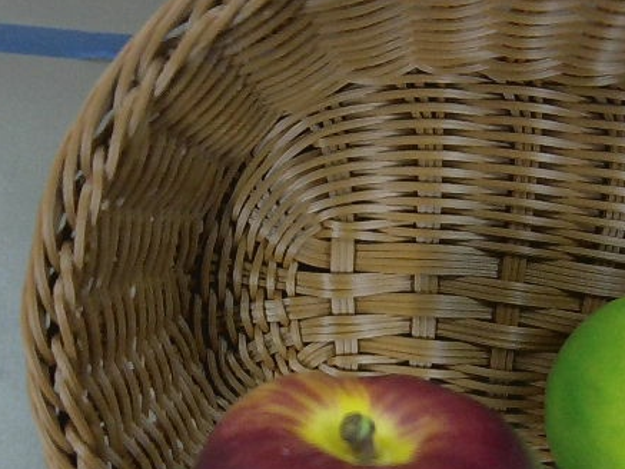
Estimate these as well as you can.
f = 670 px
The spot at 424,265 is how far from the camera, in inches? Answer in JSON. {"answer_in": 9.6}
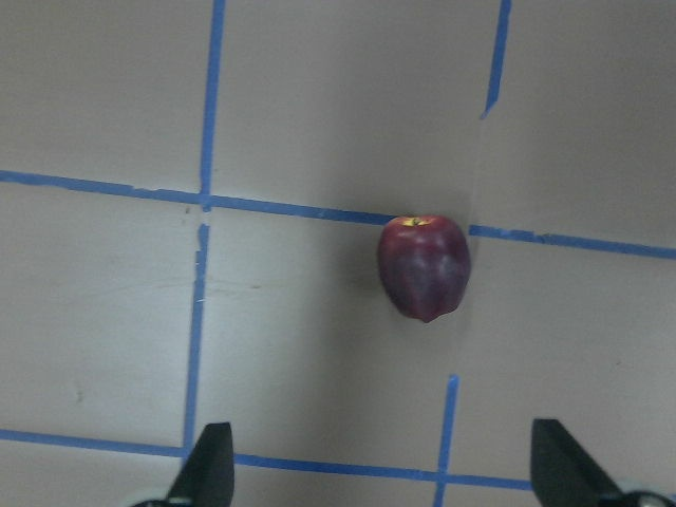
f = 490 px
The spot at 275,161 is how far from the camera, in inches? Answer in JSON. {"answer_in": 18.3}
